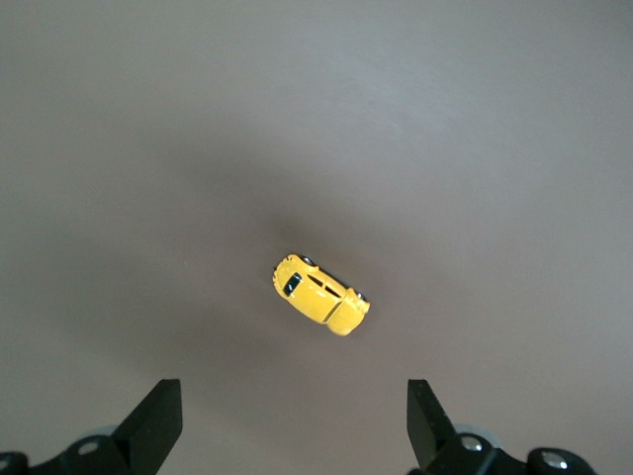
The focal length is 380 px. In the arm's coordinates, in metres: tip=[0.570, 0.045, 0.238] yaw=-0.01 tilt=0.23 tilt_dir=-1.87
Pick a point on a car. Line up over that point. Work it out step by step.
Car: at (320, 295)
Spot straight below the gripper: (324, 230)
Gap right in the image: about -0.002 m
Gap up in the image: about -0.056 m
Image right, in the arm's axes = (cos(yaw), sin(yaw)) = (cos(-0.01), sin(-0.01)) = (1.000, -0.010)
Image up, in the arm's axes = (-sin(yaw), cos(yaw)) = (0.010, 1.000)
Move = gap right * image right + gap up * image up = -0.002 * (1.000, -0.010) + (-0.056) * (0.010, 1.000) = (-0.003, -0.056) m
New position = tip + move = (0.570, 0.045) + (-0.003, -0.056) = (0.567, -0.011) m
Distance to move = sqrt((-0.003)^2 + (-0.056)^2) = 0.056 m
Lined up before moving (within 0.02 m)? 0.056 >= 0.02, so no
